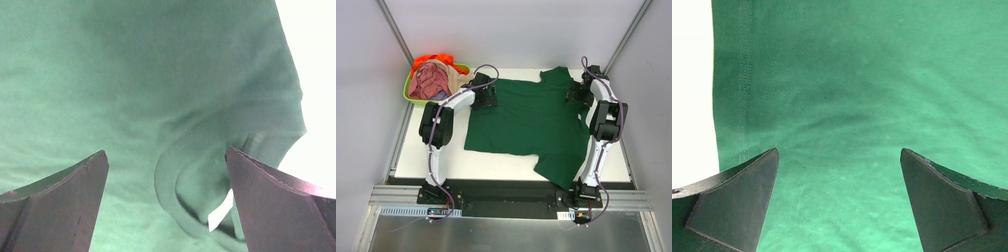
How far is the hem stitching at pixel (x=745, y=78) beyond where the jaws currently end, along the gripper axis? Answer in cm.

4.3

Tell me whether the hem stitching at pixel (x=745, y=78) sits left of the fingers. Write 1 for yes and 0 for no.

1

